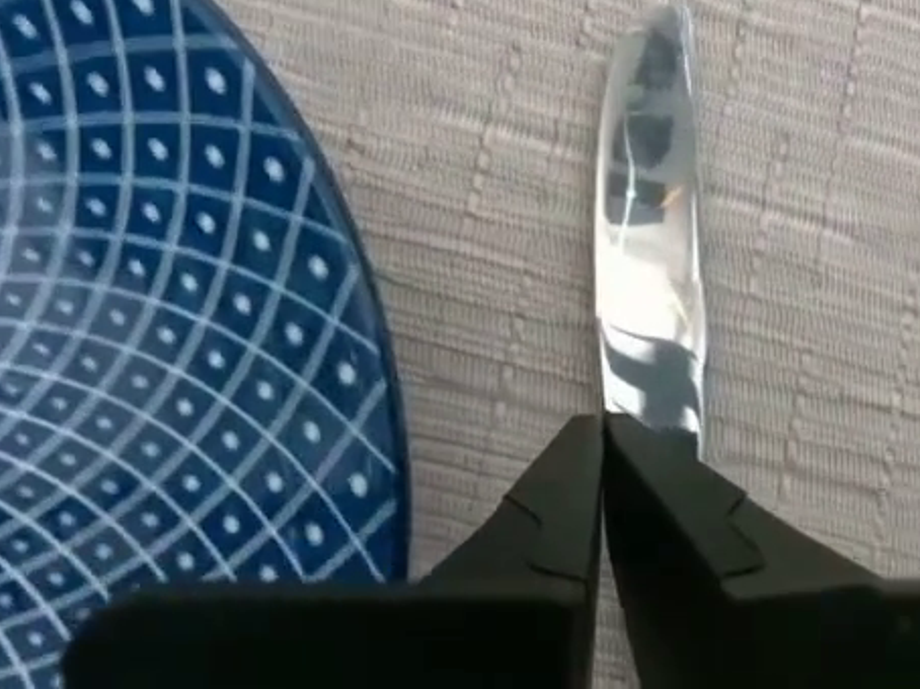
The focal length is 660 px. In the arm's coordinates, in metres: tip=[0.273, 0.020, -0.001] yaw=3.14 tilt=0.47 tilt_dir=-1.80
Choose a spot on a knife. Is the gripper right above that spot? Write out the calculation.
Knife: at (651, 223)
Going straight down, the gripper lands at: (583, 435)
Gap right in the image ≈ 0.013 m
Gap up in the image ≈ 0.039 m
Image right, in the arm's axes = (cos(yaw), sin(yaw)) = (cos(3.14), sin(3.14)) = (-1.000, 0.002)
Image up, in the arm's axes = (-sin(yaw), cos(yaw)) = (-0.002, -1.000)
Move = gap right × image right + gap up × image up = 0.013 × (-1.000, 0.002) + 0.039 × (-0.002, -1.000) = (-0.013, -0.039) m
New position = tip + move = (0.273, 0.020) + (-0.013, -0.039) = (0.260, -0.019) m
Length of the move = √((-0.013)² + (-0.039)²) = 0.041 m
Lined up (within 0.02 m)? 0.041 ≥ 0.02, so no
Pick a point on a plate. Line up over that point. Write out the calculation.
Plate: at (104, 307)
Going straight down, the gripper lands at: (583, 435)
Gap right in the image ≈ -0.078 m
Gap up in the image ≈ 0.021 m
Image right, in the arm's axes = (cos(yaw), sin(yaw)) = (cos(3.14), sin(3.14)) = (-1.000, 0.002)
Image up, in the arm's axes = (-sin(yaw), cos(yaw)) = (-0.002, -1.000)
Move = gap right × image right + gap up × image up = -0.078 × (-1.000, 0.002) + 0.021 × (-0.002, -1.000) = (0.078, -0.021) m
New position = tip + move = (0.273, 0.020) + (0.078, -0.021) = (0.351, -0.001) m
Length of the move = √(0.078² + (-0.021)²) = 0.081 m
Lined up before the move (within 0.02 m)? 0.081 ≥ 0.02, so no
